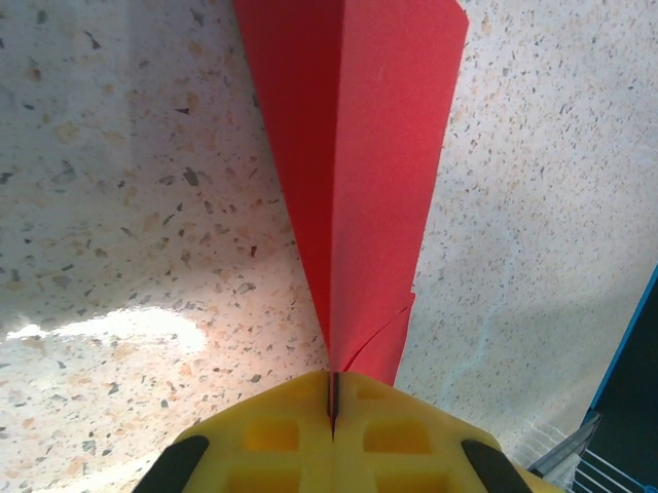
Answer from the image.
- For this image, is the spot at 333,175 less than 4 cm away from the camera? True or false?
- false
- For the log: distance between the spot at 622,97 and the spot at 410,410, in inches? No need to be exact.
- 11 in
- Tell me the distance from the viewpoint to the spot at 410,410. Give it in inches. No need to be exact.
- 3 in
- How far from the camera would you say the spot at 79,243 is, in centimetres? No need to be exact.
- 9 cm
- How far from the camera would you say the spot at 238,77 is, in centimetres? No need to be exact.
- 10 cm
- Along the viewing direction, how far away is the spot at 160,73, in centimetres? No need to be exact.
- 9 cm
